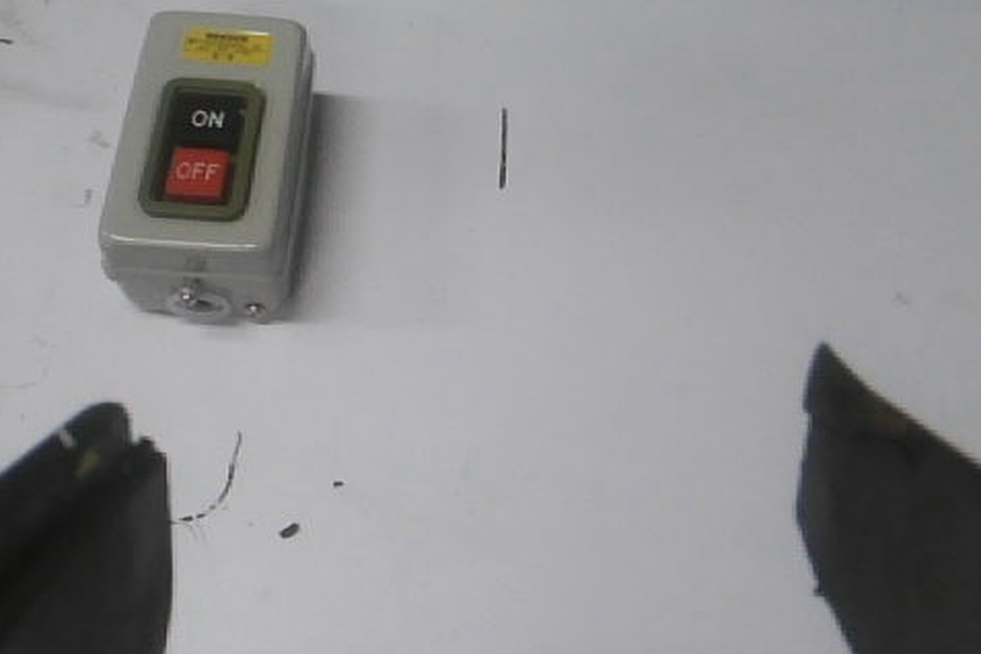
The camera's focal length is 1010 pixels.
Fingertips: closer than 500 mm to the grey switch box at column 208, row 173? Answer yes or no.
Yes

